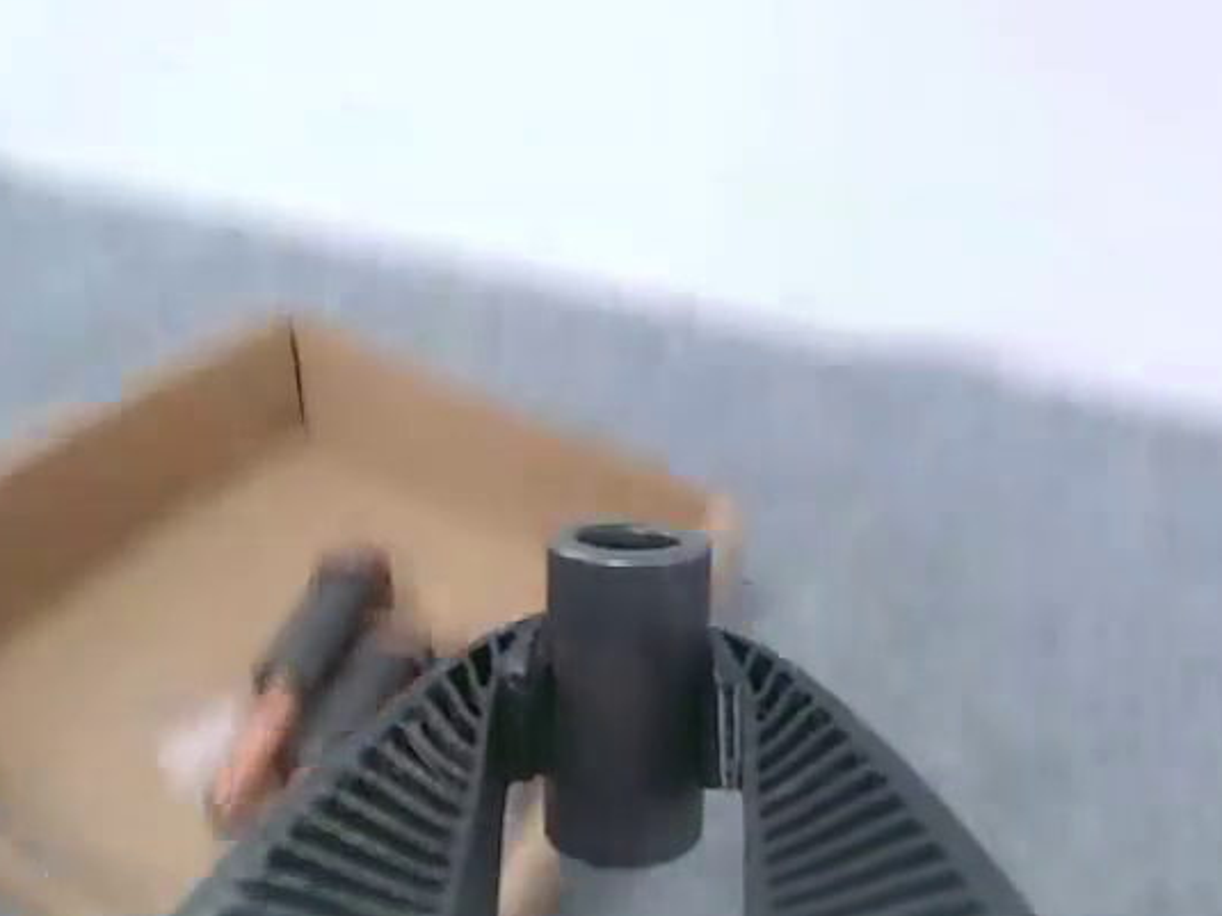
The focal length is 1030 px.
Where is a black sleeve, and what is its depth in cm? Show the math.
Location: (626, 690)
Endpoints: (553, 694), (713, 694)
Span in the image = 713 - 553 = 160 px
Actual span ≈ 1.9 cm
Depth = focal length * actual span / span in the image = 1030 * 1.9 / 160 = 12.2 cm
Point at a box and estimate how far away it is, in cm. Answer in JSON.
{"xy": [124, 485], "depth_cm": 28.0}
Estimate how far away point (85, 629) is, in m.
0.26
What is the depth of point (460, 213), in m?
0.47
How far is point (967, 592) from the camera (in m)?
0.33
